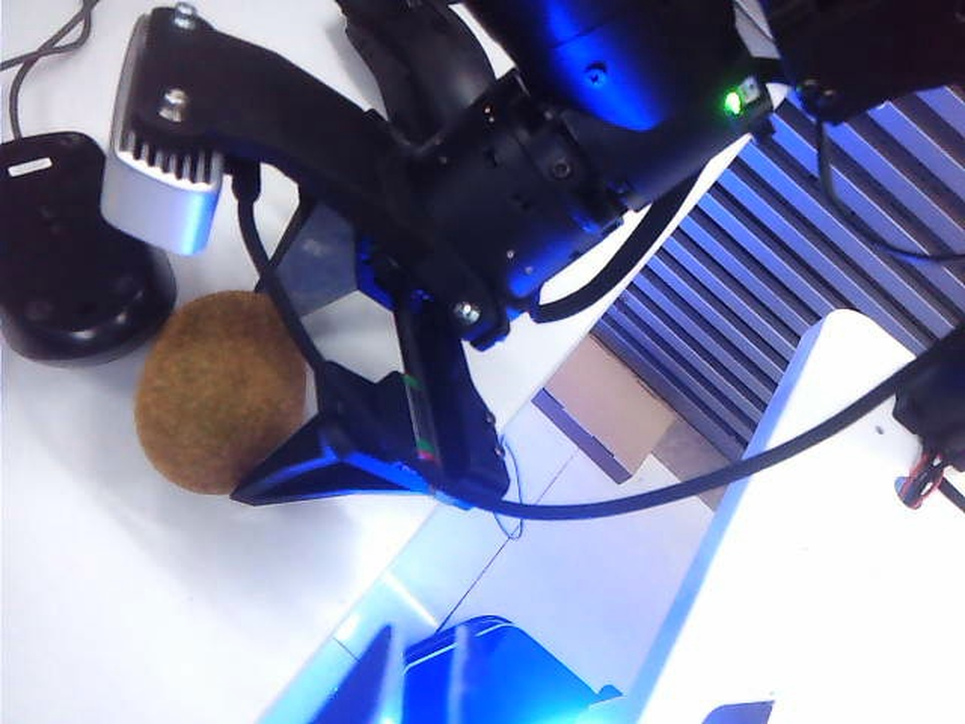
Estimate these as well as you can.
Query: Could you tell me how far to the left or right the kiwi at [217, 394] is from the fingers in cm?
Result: 7.9 to the left
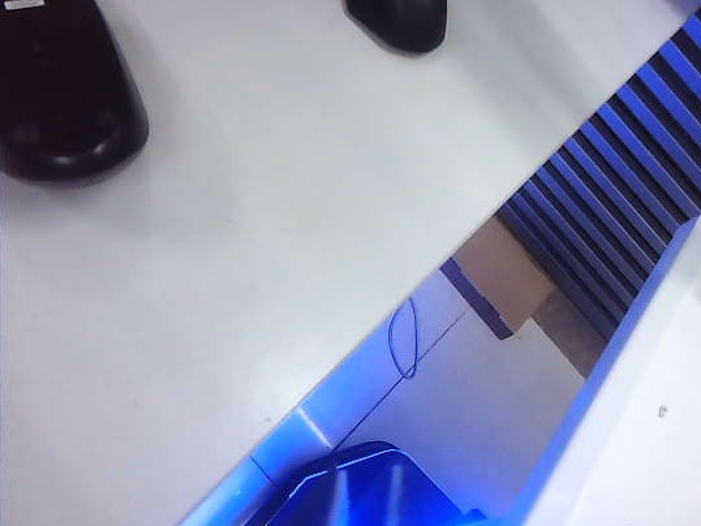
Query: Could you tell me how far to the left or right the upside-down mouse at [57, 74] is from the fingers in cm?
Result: 13.2 to the left
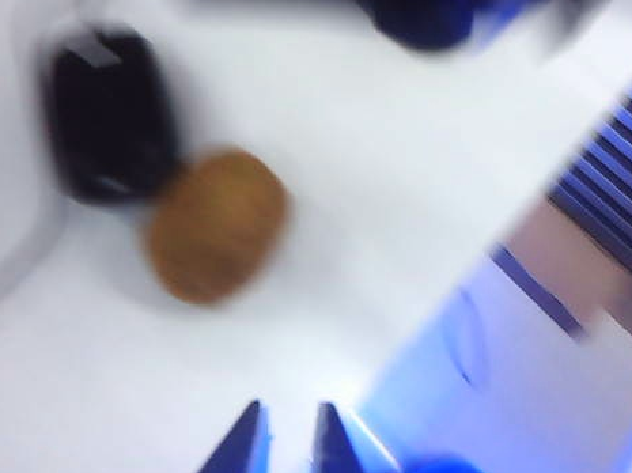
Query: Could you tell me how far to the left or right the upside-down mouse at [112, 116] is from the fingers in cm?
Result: 10.1 to the left
